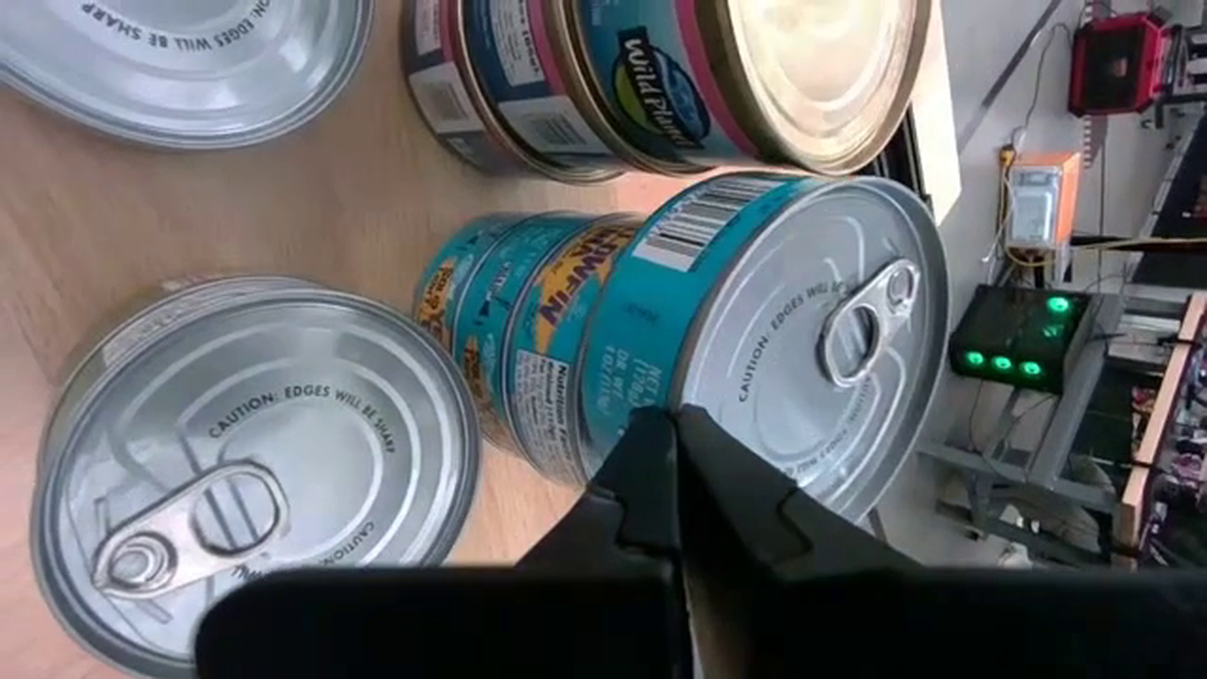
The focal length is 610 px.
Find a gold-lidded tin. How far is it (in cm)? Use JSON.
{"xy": [723, 97], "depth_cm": 11.8}
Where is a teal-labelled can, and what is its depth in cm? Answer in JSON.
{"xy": [547, 336], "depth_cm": 14.7}
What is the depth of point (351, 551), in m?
0.14
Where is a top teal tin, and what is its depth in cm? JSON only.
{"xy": [785, 336], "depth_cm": 12.0}
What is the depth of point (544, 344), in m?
0.15
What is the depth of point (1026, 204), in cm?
263.2
